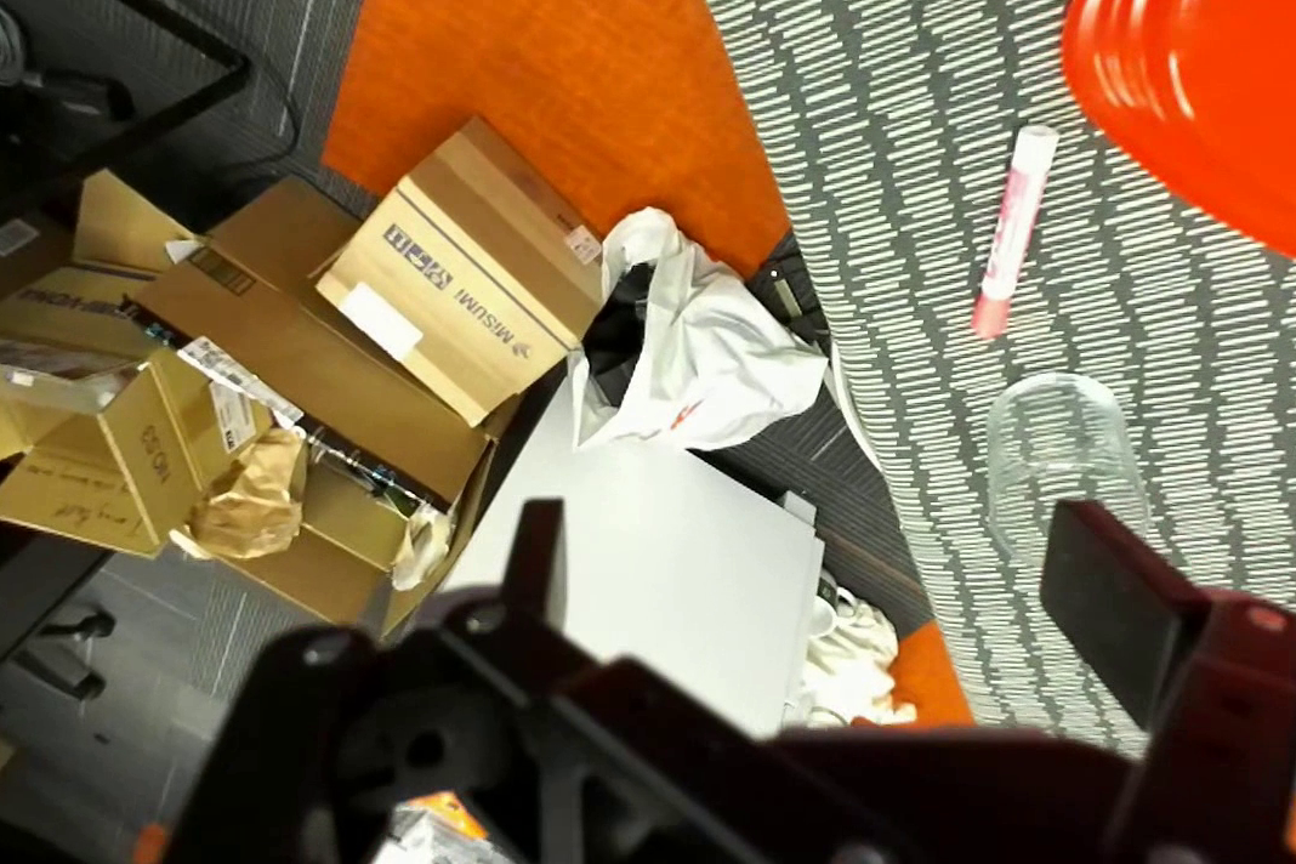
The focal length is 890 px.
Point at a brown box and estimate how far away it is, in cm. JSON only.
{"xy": [464, 277], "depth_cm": 110.5}
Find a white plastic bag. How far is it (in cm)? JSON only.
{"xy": [728, 374], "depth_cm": 122.2}
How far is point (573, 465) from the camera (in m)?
1.224
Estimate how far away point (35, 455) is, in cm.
123.6
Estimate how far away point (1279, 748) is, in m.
0.086
